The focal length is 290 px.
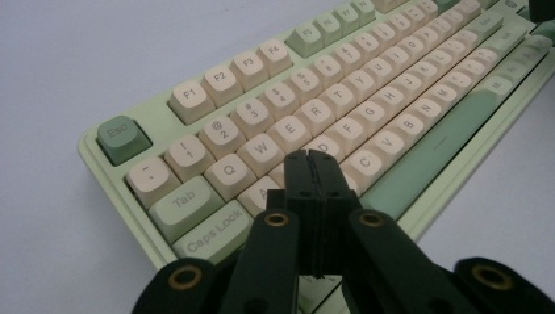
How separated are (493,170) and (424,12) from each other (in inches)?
4.82

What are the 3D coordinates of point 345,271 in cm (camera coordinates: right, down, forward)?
(1.8, 3.0, 7.5)

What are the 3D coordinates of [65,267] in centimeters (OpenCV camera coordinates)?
(-9.9, 5.1, 13.1)

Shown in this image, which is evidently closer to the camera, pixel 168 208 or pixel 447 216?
pixel 168 208

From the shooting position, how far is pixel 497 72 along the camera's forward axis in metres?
0.186

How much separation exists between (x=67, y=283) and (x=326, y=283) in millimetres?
116

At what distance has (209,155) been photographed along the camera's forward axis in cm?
13.4

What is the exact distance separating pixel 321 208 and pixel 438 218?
0.362 ft

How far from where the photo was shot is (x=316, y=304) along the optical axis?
4.11 inches

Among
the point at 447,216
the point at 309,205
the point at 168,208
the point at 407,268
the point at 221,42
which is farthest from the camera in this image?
the point at 221,42

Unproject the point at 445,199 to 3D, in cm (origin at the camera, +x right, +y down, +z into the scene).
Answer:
(8.2, 2.1, 13.8)

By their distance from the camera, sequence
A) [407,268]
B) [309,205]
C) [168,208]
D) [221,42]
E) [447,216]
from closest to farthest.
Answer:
1. [407,268]
2. [309,205]
3. [168,208]
4. [447,216]
5. [221,42]

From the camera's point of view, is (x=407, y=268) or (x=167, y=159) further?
(x=167, y=159)

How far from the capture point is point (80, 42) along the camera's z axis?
220 mm

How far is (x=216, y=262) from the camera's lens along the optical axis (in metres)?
0.111

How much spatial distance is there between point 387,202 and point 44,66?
245mm

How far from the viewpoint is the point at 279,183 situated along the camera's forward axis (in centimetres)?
13.0

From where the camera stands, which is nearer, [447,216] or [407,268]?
[407,268]

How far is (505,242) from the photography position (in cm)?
14.9

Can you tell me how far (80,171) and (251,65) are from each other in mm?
113

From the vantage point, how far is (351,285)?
0.233 ft

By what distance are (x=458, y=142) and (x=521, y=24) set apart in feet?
0.475

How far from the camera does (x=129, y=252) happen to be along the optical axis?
0.137m
